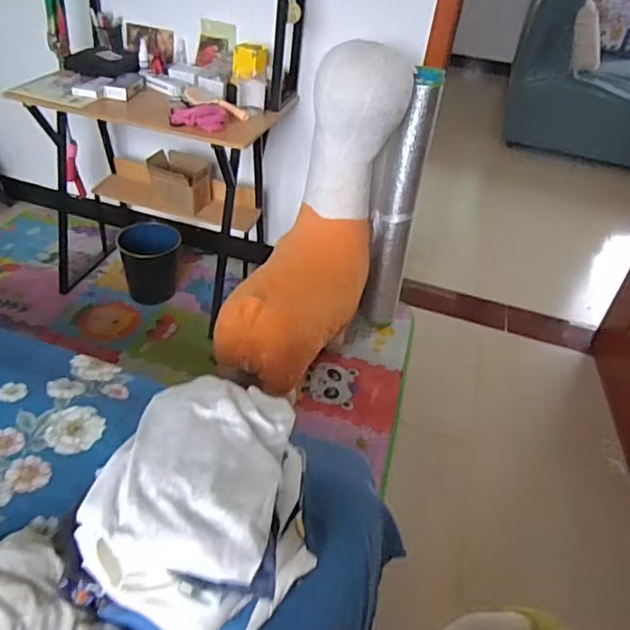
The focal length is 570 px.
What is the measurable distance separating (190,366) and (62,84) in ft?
3.251

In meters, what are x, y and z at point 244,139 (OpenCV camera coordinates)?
(-0.207, -0.515, 1.630)

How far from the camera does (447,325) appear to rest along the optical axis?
85.65 inches

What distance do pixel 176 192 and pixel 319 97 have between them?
709mm

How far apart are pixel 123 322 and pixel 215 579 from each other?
1.349 m

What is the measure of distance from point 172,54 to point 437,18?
867mm

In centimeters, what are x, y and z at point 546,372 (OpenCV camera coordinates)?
(80.9, 19.4, 206.5)

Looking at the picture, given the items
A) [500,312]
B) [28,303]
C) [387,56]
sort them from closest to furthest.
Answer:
[387,56], [28,303], [500,312]

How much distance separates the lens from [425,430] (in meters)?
1.736

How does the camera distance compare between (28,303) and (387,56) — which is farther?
(28,303)

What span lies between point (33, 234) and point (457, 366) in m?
1.648

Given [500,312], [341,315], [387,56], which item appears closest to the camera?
[387,56]

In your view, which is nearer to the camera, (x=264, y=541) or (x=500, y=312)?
(x=264, y=541)

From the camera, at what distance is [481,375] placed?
2066mm

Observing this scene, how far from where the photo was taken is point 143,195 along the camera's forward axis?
2148 millimetres

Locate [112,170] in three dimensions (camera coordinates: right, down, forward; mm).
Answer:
(-762, -544, 2079)

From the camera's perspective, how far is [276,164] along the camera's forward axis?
6.571 feet

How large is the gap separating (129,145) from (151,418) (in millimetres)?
1455

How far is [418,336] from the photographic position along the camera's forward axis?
6.981 ft

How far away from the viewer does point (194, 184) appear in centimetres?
188.4

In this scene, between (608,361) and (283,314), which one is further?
(608,361)

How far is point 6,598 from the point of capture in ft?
2.568

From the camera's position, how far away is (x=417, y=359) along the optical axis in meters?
2.077
